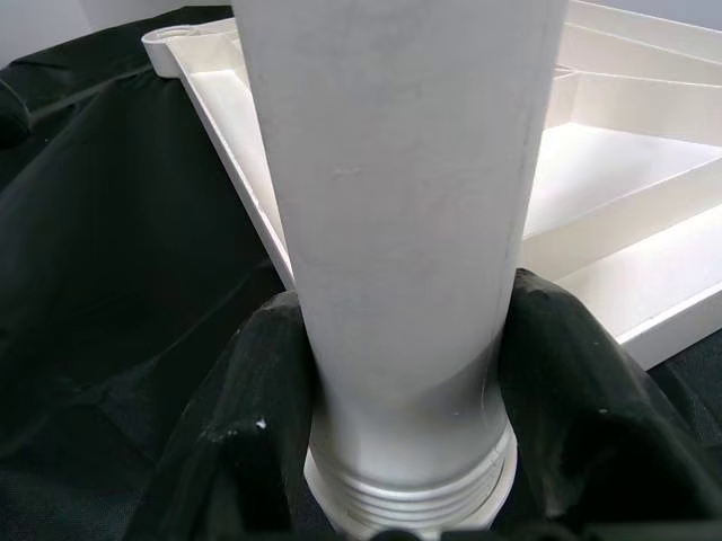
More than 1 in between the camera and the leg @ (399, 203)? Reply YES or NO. YES.
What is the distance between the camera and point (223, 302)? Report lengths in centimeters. 19.5 cm.
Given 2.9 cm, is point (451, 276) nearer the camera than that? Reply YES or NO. NO.
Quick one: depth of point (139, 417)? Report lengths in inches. 5.9 in.
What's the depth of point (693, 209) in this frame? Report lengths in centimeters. 19.6 cm.
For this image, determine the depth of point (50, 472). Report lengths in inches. 5.4 in.
